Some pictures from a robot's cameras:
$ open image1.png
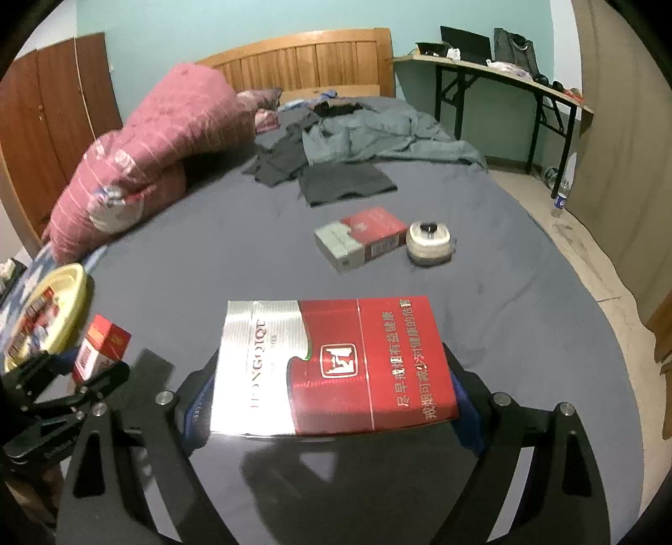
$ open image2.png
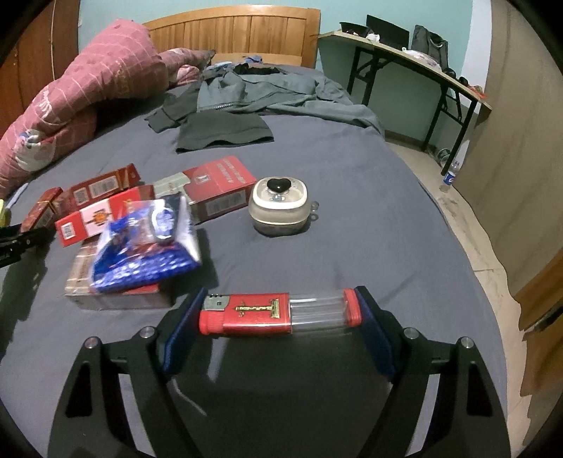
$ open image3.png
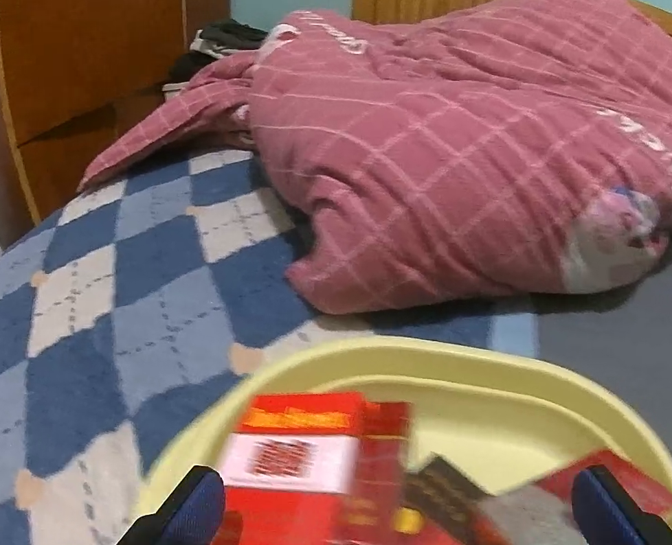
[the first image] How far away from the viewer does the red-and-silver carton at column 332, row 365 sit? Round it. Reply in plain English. 9 centimeters or so.
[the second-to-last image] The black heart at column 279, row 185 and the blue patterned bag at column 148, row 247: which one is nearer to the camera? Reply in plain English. Looks like the blue patterned bag.
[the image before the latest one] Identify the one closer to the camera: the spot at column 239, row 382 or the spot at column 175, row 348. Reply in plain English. Looks like the spot at column 175, row 348.
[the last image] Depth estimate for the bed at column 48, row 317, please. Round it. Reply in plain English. 34 centimeters.
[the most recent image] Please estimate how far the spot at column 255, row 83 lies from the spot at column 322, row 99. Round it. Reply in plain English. Best guess: 21 centimeters.
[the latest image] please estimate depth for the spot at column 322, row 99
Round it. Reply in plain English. Looks like 35 centimeters.
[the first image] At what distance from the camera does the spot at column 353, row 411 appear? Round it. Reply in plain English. 8 centimeters, roughly.
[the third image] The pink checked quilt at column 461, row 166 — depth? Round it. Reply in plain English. I'd estimate 27 centimeters.
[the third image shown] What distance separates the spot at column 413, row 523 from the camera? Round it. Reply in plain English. That's 17 centimeters.
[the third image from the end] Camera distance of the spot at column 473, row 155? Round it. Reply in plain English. It's roughly 47 centimeters from the lens.
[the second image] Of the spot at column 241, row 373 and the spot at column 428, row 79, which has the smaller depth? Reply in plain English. The spot at column 241, row 373, it seems.
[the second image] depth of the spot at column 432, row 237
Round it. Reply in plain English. Maybe 18 centimeters.
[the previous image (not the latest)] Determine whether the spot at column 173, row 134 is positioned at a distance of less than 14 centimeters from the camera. Nope.
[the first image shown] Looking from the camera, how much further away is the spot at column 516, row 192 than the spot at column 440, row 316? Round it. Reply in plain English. That's about 107 centimeters.
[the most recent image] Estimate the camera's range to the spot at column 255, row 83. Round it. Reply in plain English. Somewhere near 51 centimeters.
